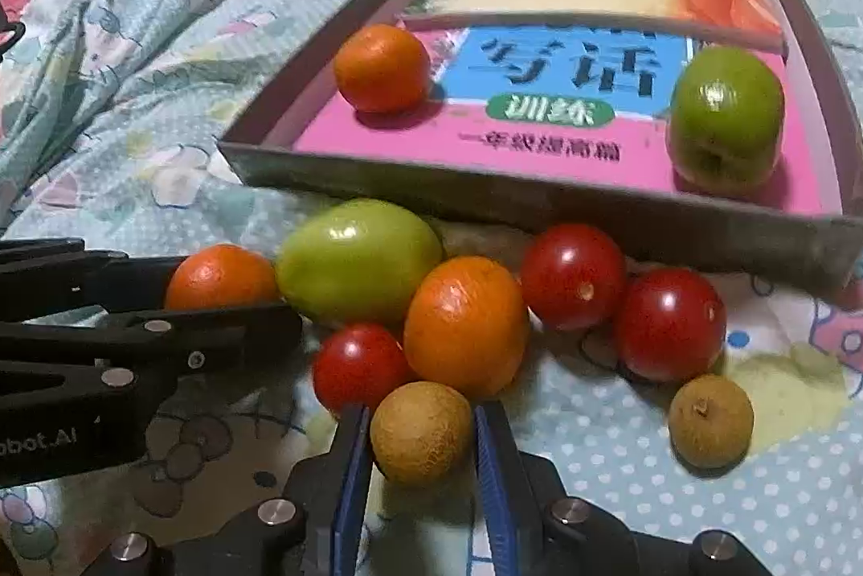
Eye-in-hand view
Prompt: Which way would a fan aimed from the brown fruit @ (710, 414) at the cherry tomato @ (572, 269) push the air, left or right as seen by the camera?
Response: Left.

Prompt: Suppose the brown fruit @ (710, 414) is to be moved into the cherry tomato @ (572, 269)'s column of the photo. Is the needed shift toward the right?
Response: No.

